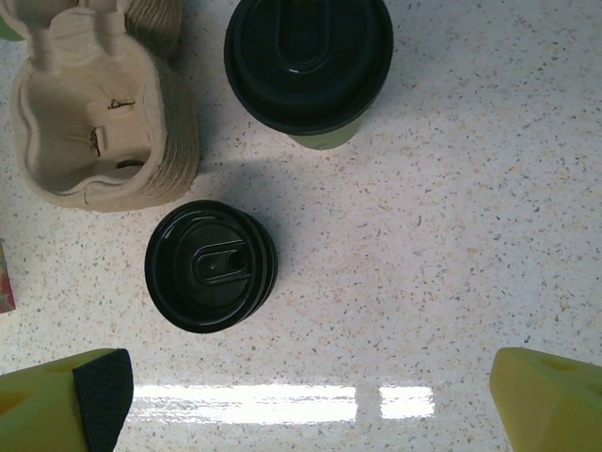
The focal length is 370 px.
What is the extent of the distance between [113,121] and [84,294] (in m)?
0.16

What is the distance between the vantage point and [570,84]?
10.76 inches

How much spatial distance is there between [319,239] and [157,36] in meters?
0.19

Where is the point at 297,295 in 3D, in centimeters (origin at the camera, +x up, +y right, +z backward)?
(-5.3, -0.4, -30.0)

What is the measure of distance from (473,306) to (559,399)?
22.9cm

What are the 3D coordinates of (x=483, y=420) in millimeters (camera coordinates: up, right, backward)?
(-145, 138, -278)

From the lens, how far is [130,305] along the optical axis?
0.32m

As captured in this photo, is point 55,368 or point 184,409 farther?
point 184,409

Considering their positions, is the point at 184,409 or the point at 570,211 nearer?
the point at 570,211

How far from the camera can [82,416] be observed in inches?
2.94

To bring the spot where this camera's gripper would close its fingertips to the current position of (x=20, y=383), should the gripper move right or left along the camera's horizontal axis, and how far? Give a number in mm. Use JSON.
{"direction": "left", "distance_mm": 57}

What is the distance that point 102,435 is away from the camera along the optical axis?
0.268 ft

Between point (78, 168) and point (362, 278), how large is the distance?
22.5cm

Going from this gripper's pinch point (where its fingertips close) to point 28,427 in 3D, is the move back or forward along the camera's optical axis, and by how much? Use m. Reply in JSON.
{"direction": "back", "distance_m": 0.032}

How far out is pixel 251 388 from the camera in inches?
11.96

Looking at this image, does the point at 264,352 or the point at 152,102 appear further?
the point at 264,352

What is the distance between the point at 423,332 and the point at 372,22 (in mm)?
219

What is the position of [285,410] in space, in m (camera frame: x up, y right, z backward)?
(-0.147, -0.014, -0.299)

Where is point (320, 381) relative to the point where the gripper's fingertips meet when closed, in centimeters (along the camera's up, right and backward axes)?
(-8.8, 1.3, -20.3)

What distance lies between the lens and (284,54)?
0.18m

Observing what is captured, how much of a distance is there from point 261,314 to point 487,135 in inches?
8.94

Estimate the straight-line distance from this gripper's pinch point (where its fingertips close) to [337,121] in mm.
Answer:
132

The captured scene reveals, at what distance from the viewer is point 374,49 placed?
178 mm

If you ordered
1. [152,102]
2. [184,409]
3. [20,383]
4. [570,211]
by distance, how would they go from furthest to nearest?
1. [184,409]
2. [570,211]
3. [152,102]
4. [20,383]

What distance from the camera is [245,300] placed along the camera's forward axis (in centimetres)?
24.1

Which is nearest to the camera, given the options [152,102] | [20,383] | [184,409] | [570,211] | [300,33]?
[20,383]

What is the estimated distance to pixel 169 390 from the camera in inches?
12.36
